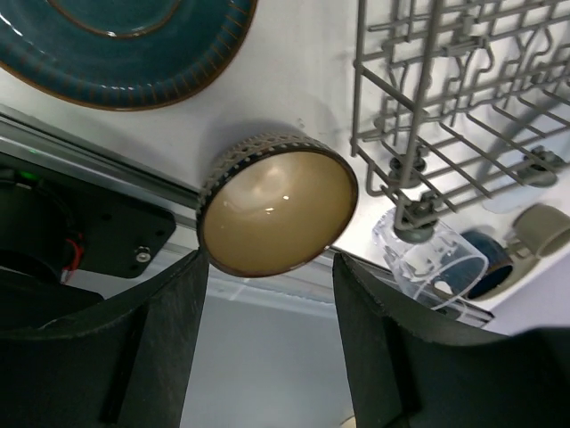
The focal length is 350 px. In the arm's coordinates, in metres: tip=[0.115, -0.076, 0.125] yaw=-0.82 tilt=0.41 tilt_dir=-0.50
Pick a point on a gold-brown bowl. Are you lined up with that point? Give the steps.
Gold-brown bowl: at (276, 209)
Going straight down, the gripper lands at: (228, 170)
Offset right in the image ≈ 0.041 m
Offset up in the image ≈ -0.074 m
Image right, in the arm's axes = (cos(yaw), sin(yaw)) = (cos(-0.82), sin(-0.82)) = (0.682, -0.731)
Image up, in the arm's axes = (-sin(yaw), cos(yaw)) = (0.731, 0.682)
Move = offset right · image right + offset up · image up = 0.041 · (0.682, -0.731) + (-0.074) · (0.731, 0.682) = (-0.026, -0.080) m
New position = tip + move = (0.115, -0.076) + (-0.026, -0.080) = (0.089, -0.156) m
Length of the move = √((-0.026)² + (-0.080)²) = 0.084 m
Lined up (within 0.02 m)? 0.084 ≥ 0.02, so no
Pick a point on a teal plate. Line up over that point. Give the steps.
Teal plate: at (125, 45)
Going straight down, the gripper lands at: (228, 170)
Offset right in the image ≈ -0.036 m
Offset up in the image ≈ 0.057 m
Image right, in the arm's axes = (cos(yaw), sin(yaw)) = (cos(-0.82), sin(-0.82)) = (0.682, -0.731)
Image up, in the arm's axes = (-sin(yaw), cos(yaw)) = (0.731, 0.682)
Move = offset right · image right + offset up · image up = -0.036 · (0.682, -0.731) + 0.057 · (0.731, 0.682) = (0.017, 0.065) m
New position = tip + move = (0.115, -0.076) + (0.017, 0.065) = (0.132, -0.011) m
Length of the move = √(0.017² + 0.065²) = 0.067 m
Lined up before moving (within 0.02 m)? 0.067 ≥ 0.02, so no
